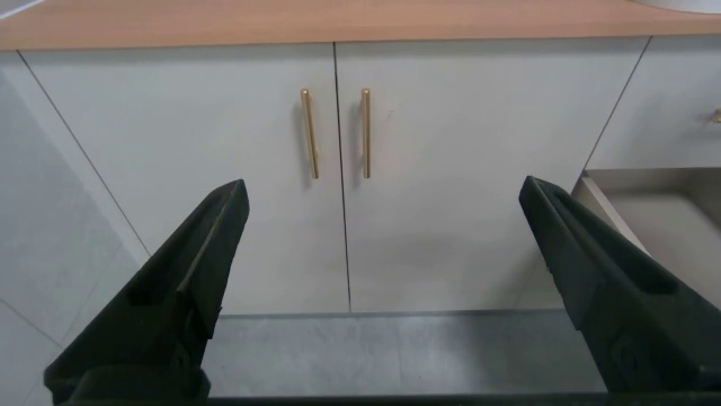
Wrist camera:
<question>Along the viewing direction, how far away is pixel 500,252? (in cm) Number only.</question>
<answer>73.3</answer>
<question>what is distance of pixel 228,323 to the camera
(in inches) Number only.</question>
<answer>37.9</answer>
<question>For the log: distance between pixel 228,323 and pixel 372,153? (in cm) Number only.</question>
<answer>67.2</answer>
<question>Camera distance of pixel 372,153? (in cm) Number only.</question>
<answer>55.3</answer>
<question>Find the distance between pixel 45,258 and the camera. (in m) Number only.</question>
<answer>0.528</answer>
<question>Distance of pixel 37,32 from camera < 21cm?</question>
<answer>No.</answer>
